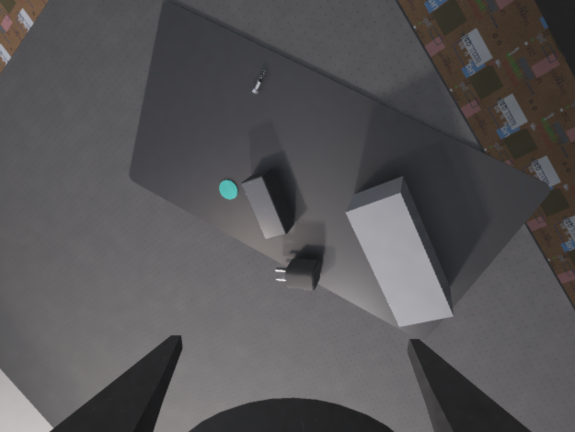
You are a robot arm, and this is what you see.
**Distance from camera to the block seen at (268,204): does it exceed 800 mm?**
no

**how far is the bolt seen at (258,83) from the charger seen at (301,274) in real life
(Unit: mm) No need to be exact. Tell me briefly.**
Just about 215 mm.

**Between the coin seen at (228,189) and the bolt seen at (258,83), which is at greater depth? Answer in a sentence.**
It would be the coin.

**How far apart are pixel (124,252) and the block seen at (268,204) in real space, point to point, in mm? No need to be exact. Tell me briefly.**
Best guess: 277 mm.

